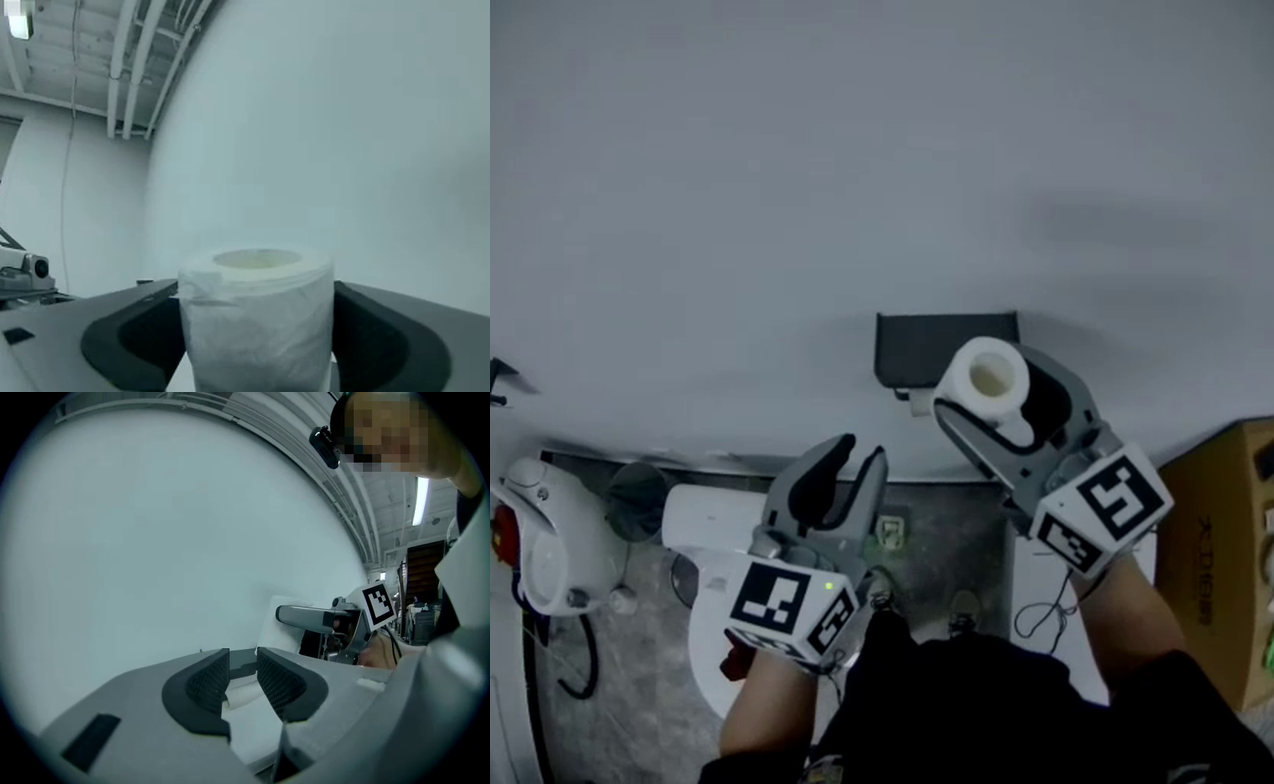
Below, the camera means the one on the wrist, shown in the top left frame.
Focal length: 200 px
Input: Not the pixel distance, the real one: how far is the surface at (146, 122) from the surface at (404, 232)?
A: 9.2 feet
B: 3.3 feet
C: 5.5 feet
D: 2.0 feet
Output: A
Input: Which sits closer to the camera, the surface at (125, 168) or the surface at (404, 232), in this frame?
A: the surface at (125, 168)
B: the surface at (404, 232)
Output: B
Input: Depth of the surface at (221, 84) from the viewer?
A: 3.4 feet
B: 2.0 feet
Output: B
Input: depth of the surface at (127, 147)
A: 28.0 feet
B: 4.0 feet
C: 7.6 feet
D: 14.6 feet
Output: C
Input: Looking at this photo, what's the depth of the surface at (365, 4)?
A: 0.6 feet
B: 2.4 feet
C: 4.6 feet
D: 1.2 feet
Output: A
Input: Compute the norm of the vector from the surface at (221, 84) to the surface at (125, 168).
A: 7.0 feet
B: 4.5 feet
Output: A
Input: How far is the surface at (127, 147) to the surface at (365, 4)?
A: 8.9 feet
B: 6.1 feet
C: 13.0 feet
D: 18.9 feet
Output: A
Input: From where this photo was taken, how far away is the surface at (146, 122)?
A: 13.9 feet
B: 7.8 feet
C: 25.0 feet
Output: B
